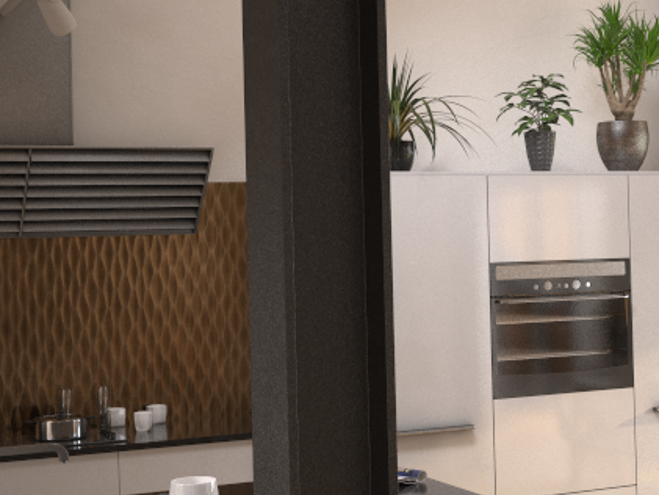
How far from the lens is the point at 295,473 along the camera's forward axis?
5.32 feet

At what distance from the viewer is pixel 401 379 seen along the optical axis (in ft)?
19.3

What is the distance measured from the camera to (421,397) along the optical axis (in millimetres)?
5926

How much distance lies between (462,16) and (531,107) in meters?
0.68

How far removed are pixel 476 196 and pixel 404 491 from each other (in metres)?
1.96

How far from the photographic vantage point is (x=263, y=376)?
5.56ft

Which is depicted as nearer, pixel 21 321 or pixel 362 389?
pixel 362 389

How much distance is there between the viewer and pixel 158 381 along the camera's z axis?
6.31 metres

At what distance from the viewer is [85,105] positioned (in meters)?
6.19

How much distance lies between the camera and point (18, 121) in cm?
579

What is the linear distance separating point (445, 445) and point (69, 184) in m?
1.94

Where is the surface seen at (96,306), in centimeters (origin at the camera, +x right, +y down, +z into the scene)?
(-102, 26, 621)

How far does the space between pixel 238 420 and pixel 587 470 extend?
1.59 metres

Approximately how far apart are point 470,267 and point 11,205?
195 cm

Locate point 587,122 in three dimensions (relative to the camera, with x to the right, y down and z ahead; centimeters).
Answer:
(135, -65, 716)

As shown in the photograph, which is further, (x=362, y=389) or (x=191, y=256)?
(x=191, y=256)

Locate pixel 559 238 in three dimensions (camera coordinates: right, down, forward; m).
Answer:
(1.04, -0.04, 6.19)

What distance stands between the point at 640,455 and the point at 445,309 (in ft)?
4.02

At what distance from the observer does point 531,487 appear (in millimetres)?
6125

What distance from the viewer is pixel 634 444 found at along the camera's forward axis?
6329mm
